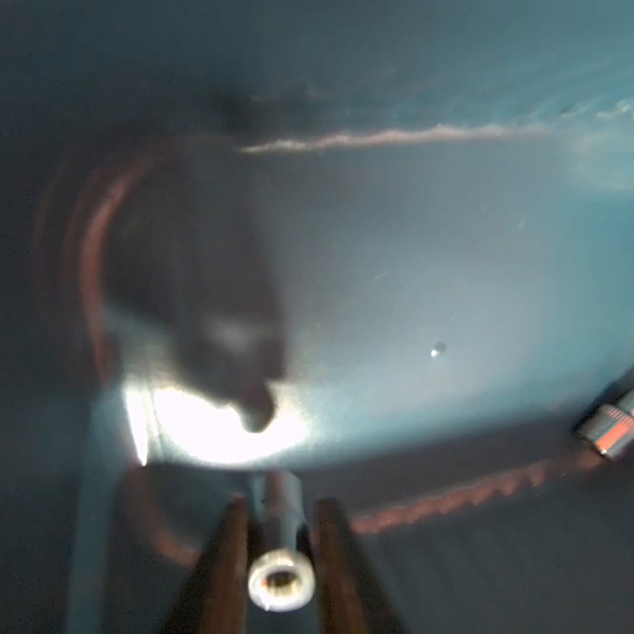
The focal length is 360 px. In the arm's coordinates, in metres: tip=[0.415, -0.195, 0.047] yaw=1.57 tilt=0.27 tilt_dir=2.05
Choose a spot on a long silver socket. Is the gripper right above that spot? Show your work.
Long silver socket: at (281, 571)
Going straight down, the gripper lands at: (281, 516)
Gap right in the picture ≈ -0.003 m
Gap up in the picture ≈ -0.003 m
Picture right, in the arm's axes = (cos(yaw), sin(yaw)) = (cos(1.57), sin(1.57)) = (0.001, 1.000)
Picture up, in the arm's axes = (-sin(yaw), cos(yaw)) = (-1.000, 0.001)
Move = gap right · picture right + gap up · picture up = -0.003 · (0.001, 1.000) + (-0.003) · (-1.000, 0.001) = (0.003, -0.003) m
Goal = tip + move = (0.415, -0.195) + (0.003, -0.003) = (0.418, -0.198) m
Distance to move = √(0.003² + (-0.003)²) = 0.004 m
Lined up (within 0.02 m)? 0.004 < 0.02, so yes
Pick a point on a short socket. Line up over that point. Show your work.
Short socket: at (614, 426)
Going straight down, the gripper lands at: (281, 516)
Gap right in the picture ≈ 0.148 m
Gap up in the picture ≈ -0.013 m (measured in the arm's xy plane; from this camera angle, the point appears above the landing spot)
Picture right, in the arm's axes = (cos(yaw), sin(yaw)) = (cos(1.57), sin(1.57)) = (0.001, 1.000)
Picture up, in the arm's axes = (-sin(yaw), cos(yaw)) = (-1.000, 0.001)
Move = gap right · picture right + gap up · picture up = 0.148 · (0.001, 1.000) + (-0.013) · (-1.000, 0.001) = (0.013, 0.148) m
Goal = tip + move = (0.415, -0.195) + (0.013, 0.148) = (0.428, -0.047) m
Distance to move = √(0.013² + 0.148²) = 0.149 m
Lined up before the move (within 0.02 m)? 0.149 ≥ 0.02, so no
